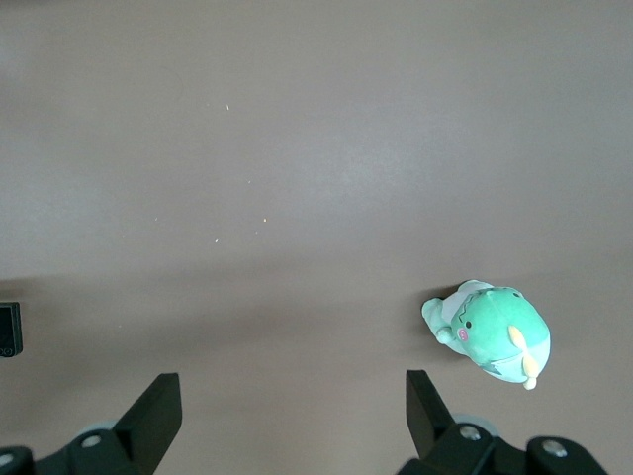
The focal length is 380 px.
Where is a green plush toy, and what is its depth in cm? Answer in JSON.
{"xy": [489, 324], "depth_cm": 43.1}
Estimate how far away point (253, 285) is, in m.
0.597
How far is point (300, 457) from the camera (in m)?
0.621
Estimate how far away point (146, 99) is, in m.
0.569
